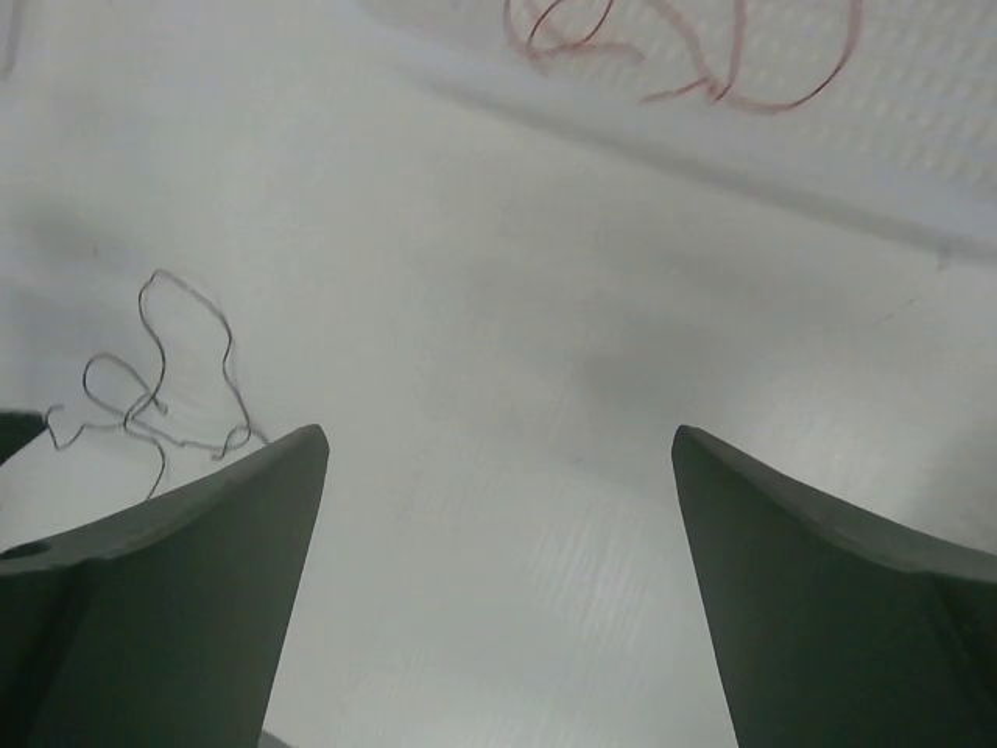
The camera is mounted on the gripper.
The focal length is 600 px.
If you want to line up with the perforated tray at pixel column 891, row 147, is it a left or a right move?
right
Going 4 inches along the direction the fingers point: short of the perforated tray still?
yes
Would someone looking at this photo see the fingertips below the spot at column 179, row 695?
no
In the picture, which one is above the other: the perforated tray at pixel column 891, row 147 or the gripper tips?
the perforated tray at pixel column 891, row 147
